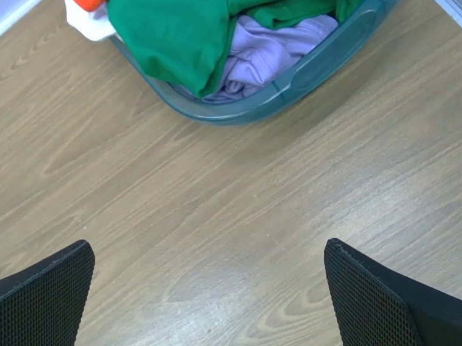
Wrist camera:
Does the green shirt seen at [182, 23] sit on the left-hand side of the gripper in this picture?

yes

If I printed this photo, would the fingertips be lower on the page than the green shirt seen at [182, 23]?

yes

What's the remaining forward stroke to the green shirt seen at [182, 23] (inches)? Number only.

8.9

